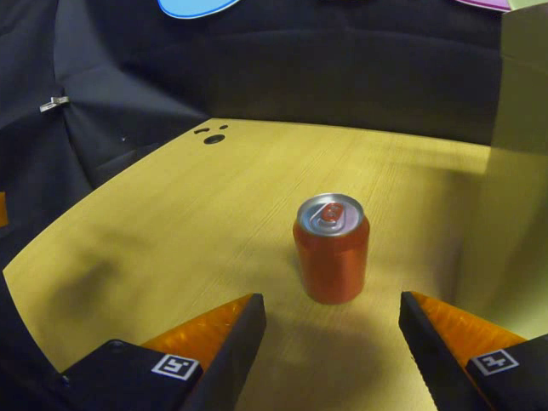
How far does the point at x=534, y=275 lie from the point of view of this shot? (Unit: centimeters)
Close to 8.8 centimeters.
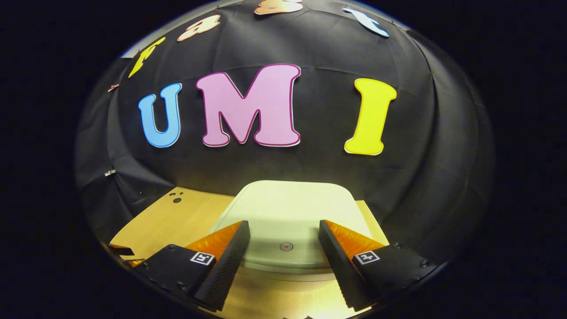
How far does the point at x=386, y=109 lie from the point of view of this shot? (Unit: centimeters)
Close to 34.7 centimeters.
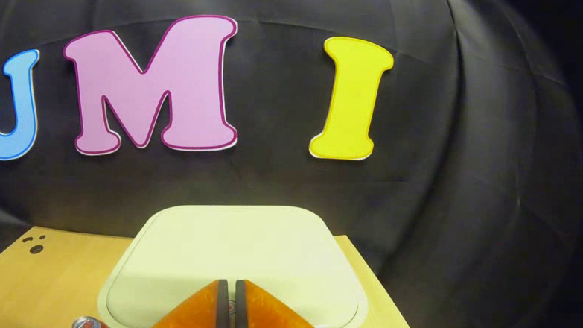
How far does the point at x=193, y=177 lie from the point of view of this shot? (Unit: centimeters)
Close to 47.8 centimeters.
